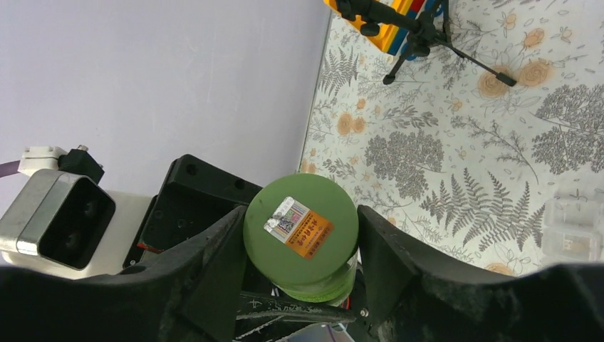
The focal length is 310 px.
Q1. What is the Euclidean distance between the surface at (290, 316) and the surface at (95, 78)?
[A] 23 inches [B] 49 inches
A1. A

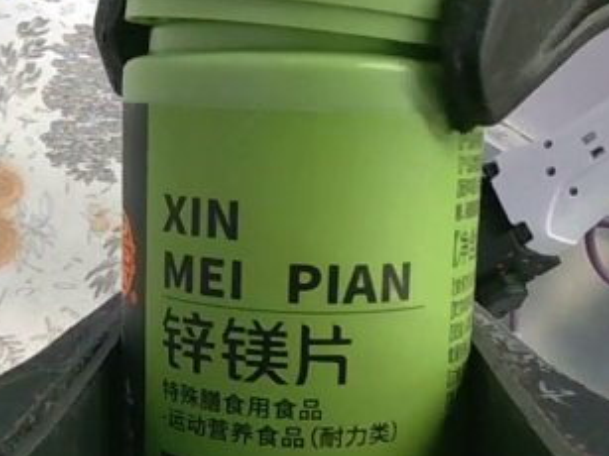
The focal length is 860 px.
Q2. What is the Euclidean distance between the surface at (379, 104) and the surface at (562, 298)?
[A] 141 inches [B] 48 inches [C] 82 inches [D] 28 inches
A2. D

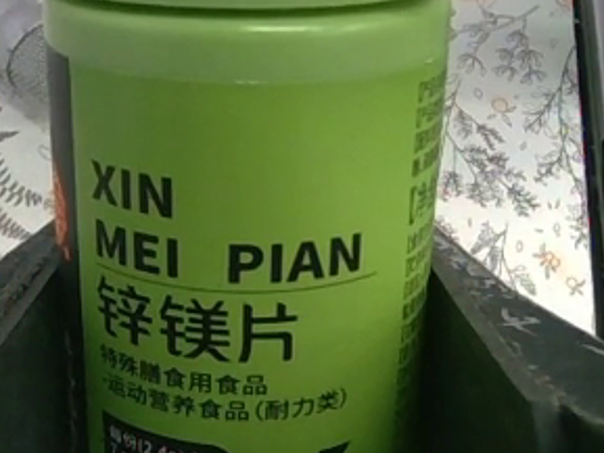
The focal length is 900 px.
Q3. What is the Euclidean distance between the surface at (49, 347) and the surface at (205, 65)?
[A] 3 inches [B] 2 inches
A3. B

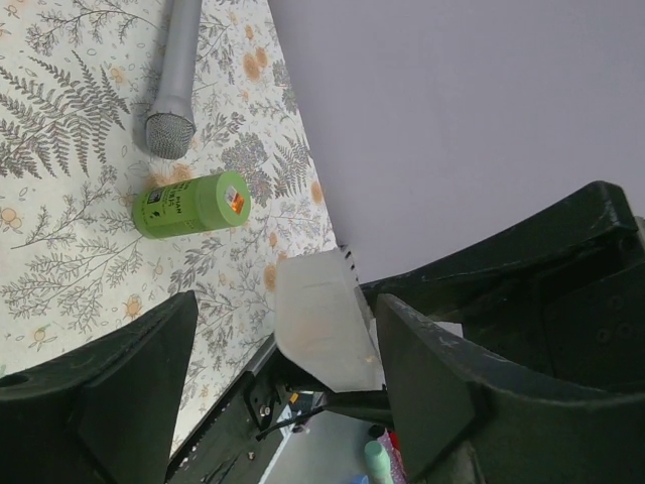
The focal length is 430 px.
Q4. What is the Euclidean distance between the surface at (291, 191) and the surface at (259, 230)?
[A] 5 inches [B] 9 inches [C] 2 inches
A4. A

